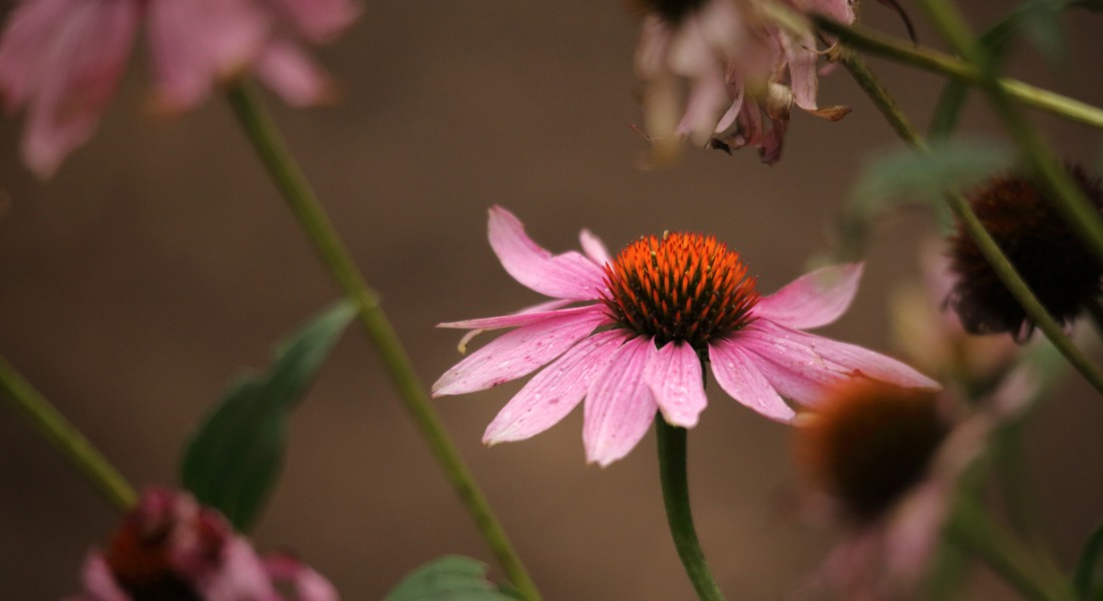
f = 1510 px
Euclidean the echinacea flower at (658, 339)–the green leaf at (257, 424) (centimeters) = 9
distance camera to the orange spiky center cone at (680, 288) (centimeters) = 29
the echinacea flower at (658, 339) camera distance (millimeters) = 289
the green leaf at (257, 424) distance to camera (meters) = 0.31
